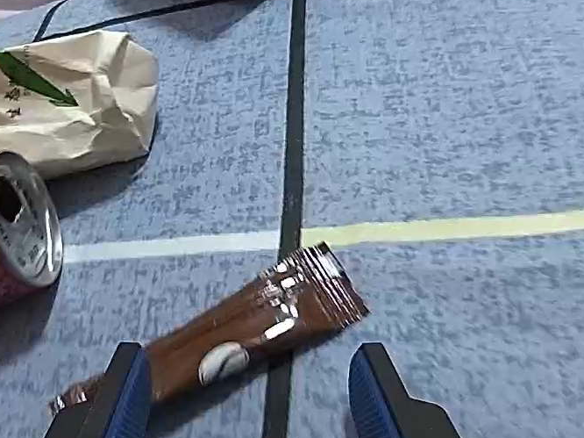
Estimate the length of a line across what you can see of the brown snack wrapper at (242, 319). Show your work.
Real span ≈ 2.0 cm
Edges: (230, 295), (263, 361)
Apparent span = sqrt((263 - 230)^2 + (361 - 295)^2) = 74 px
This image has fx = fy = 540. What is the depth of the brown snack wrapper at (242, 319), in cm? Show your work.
Distance from the camera = focal length * real span / apparent span = 540 * 2.0 / 74 = 14.6 cm
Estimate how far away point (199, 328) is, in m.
0.143
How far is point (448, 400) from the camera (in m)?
0.121
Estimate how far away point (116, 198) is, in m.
0.196
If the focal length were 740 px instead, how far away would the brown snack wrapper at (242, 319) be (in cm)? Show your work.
Distance from the camera = focal length * real span / apparent span = 740 * 2.0 / 74 = 20.0 cm
